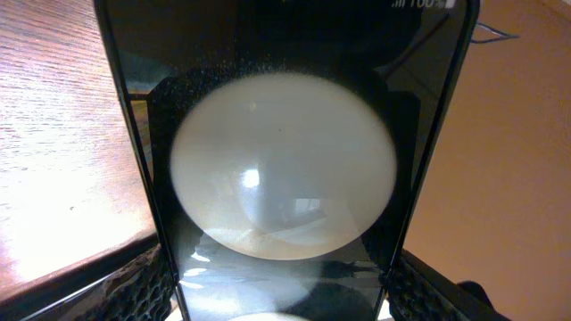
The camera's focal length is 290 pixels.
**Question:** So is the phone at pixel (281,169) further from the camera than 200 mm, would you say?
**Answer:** no

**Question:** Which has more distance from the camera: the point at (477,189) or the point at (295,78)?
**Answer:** point at (477,189)

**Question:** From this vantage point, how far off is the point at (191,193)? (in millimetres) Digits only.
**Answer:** 80

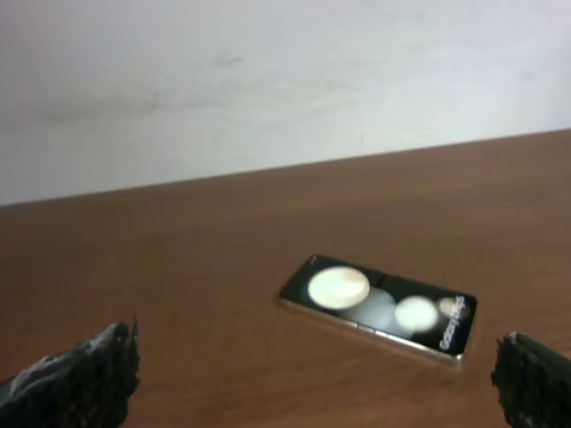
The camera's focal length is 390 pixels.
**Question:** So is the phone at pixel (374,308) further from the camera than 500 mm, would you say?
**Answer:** no

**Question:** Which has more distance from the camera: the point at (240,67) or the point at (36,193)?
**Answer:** point at (36,193)

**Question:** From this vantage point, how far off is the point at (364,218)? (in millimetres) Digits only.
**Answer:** 463

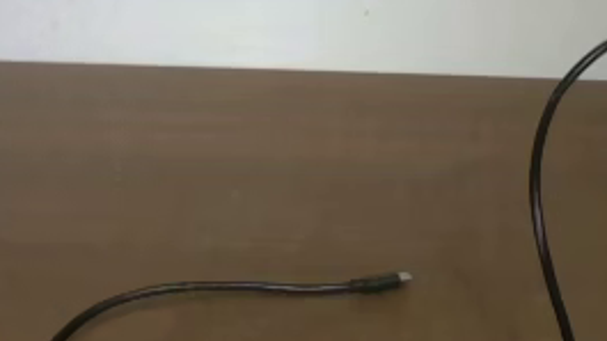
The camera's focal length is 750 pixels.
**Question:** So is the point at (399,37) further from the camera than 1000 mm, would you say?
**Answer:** no

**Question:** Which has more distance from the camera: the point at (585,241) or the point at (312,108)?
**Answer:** point at (312,108)

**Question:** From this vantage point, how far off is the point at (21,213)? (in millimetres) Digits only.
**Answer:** 478

